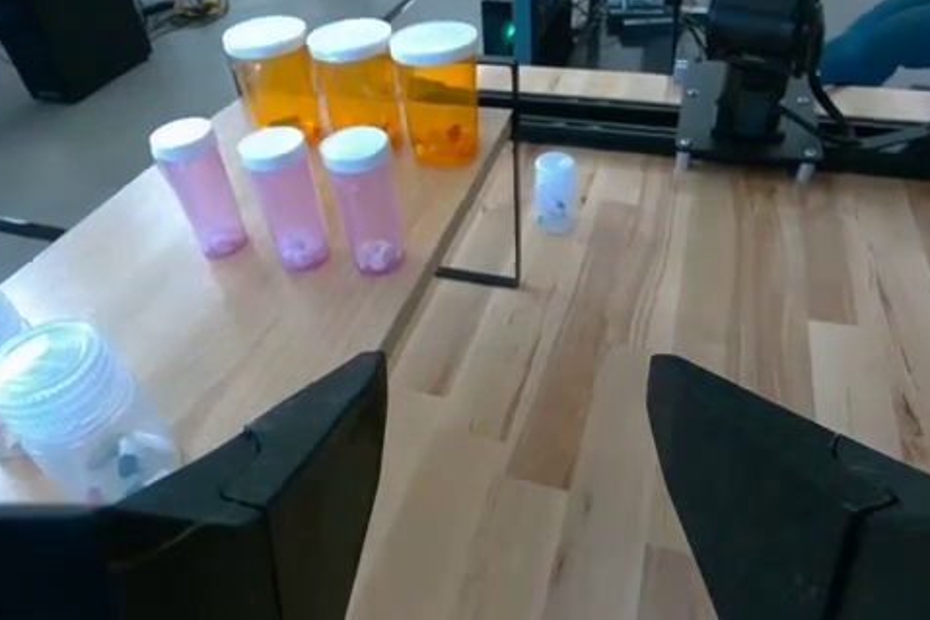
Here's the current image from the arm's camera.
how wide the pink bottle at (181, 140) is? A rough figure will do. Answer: 2 centimetres.
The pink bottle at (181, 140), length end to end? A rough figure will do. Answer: 6 centimetres.
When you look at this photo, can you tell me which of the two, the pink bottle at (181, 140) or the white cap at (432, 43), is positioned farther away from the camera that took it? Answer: The white cap.
